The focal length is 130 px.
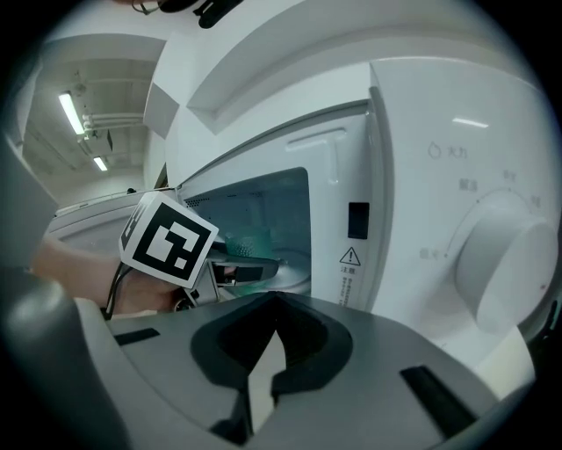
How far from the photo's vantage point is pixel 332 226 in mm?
82

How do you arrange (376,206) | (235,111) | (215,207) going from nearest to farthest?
(376,206) → (215,207) → (235,111)

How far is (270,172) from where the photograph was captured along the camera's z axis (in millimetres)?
100

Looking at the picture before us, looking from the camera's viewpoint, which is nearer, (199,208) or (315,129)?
(315,129)

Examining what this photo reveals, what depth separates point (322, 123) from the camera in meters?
0.07

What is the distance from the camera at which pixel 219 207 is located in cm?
32.7

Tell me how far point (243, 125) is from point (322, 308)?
2.035 feet

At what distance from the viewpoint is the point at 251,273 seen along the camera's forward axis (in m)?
0.16

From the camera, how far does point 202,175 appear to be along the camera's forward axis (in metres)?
0.17

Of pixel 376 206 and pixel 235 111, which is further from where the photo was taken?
pixel 235 111

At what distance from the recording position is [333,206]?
0.258 ft

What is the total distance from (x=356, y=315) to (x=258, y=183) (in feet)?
0.46

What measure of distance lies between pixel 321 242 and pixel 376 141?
6.9cm

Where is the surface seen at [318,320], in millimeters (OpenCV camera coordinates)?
(21, 52, 62)

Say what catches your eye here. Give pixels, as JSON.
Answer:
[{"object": "round knob", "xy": [509, 264]}]

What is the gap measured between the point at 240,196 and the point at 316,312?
359mm

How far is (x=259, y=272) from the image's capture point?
0.17 metres

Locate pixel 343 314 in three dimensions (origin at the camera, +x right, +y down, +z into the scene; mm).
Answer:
(38, 52, 65)
